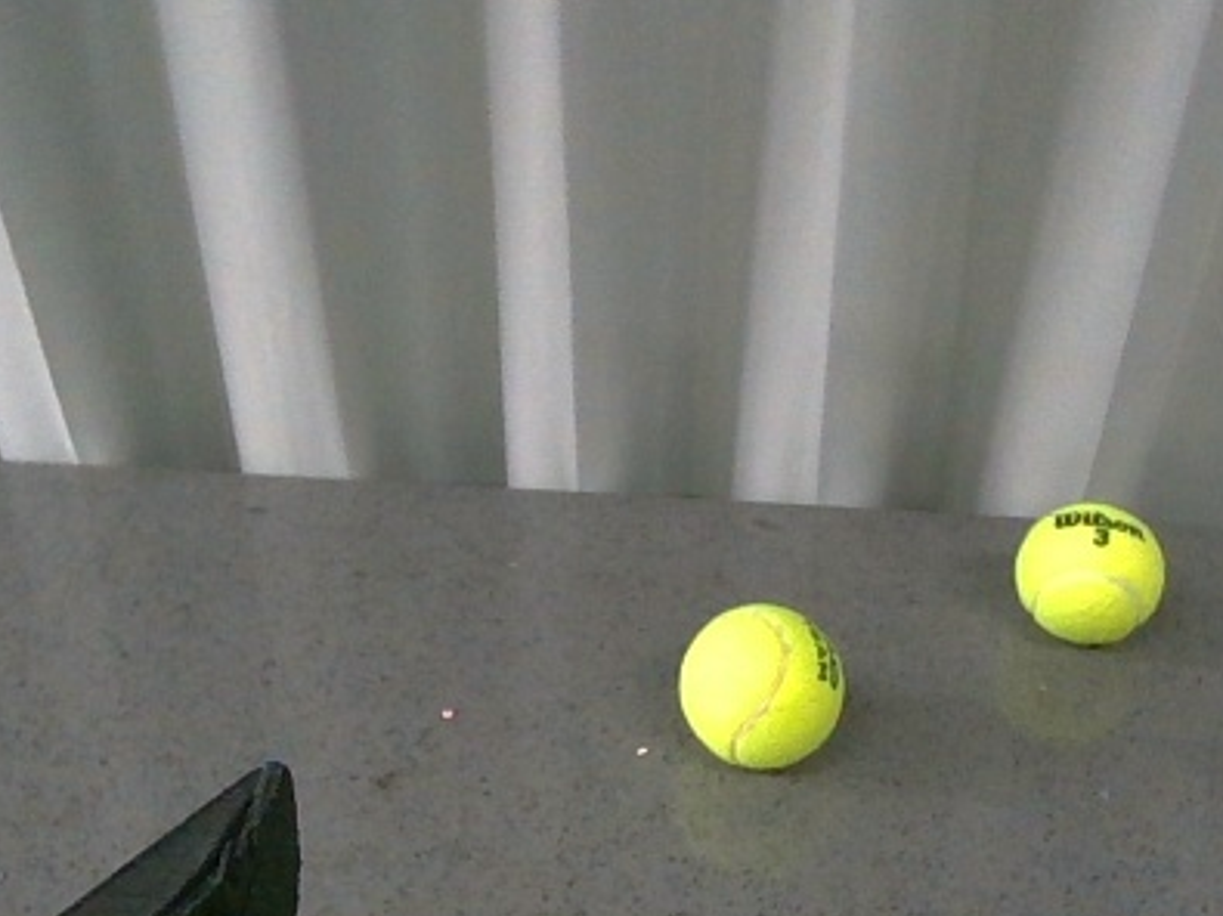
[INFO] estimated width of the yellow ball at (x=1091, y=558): 6.7 cm
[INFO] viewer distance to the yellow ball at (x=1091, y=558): 57.6 cm
